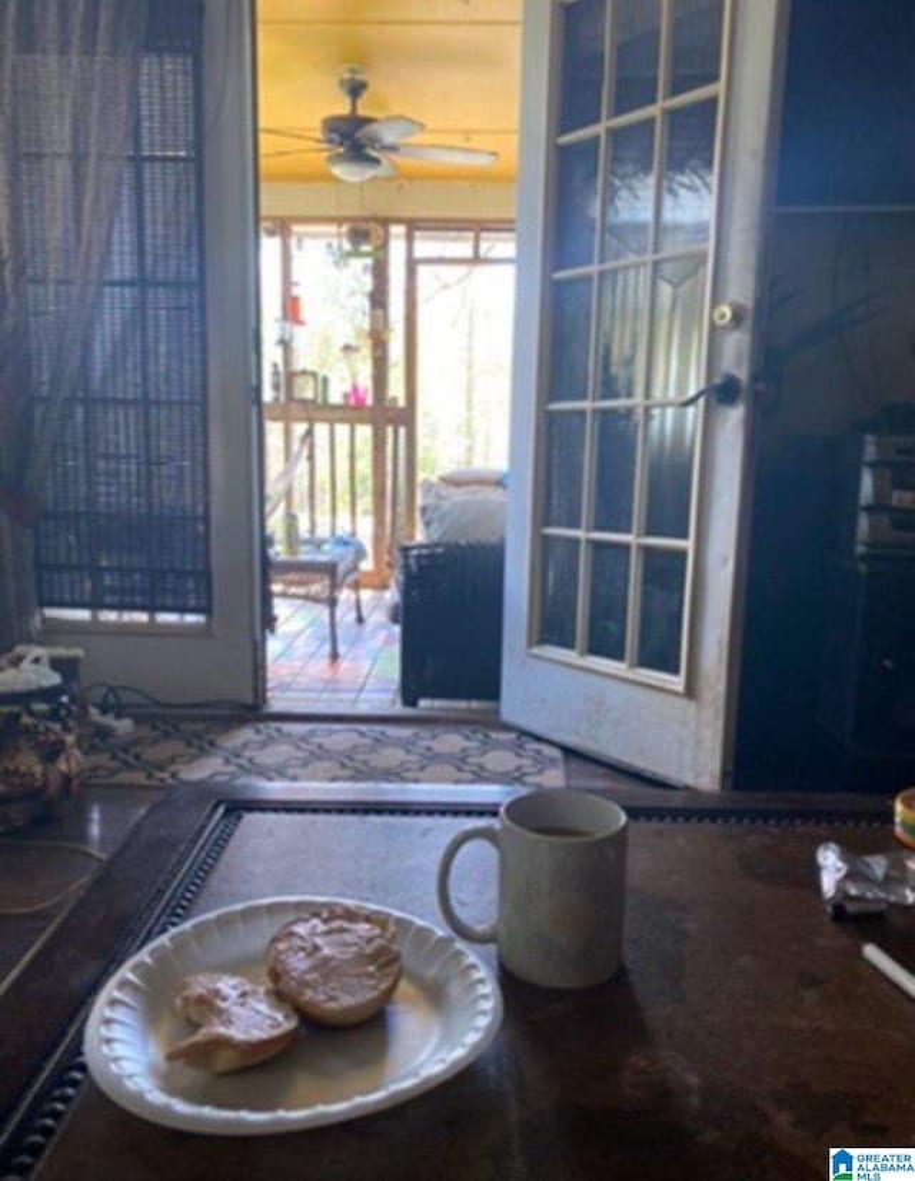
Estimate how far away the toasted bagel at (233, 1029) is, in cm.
57.9
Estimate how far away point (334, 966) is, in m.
0.630
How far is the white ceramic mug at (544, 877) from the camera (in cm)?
64.6
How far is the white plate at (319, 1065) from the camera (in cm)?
57.9
